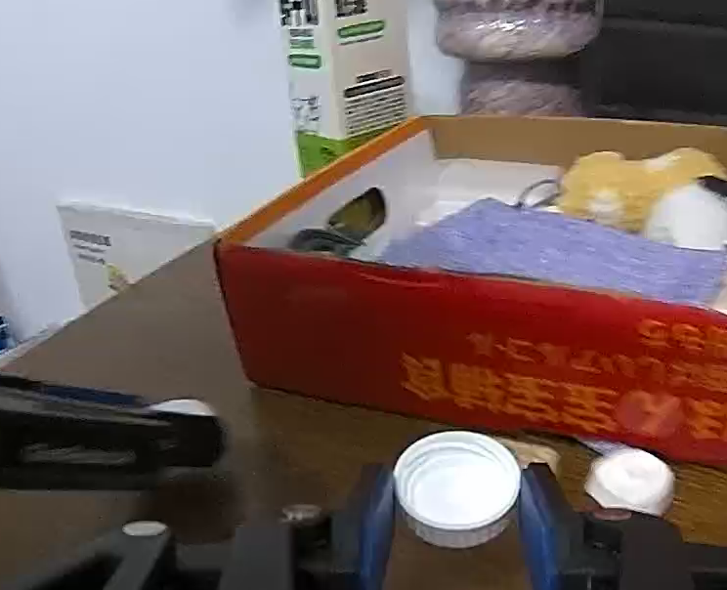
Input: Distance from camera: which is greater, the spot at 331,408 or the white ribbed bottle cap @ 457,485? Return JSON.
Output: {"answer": "spot at 331,408"}
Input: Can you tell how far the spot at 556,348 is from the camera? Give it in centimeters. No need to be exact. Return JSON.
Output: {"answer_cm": 24}
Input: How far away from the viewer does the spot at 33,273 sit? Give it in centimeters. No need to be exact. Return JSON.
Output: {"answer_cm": 140}
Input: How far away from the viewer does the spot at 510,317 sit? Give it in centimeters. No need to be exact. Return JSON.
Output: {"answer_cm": 25}
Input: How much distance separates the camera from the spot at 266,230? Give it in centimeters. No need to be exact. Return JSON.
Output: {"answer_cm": 33}
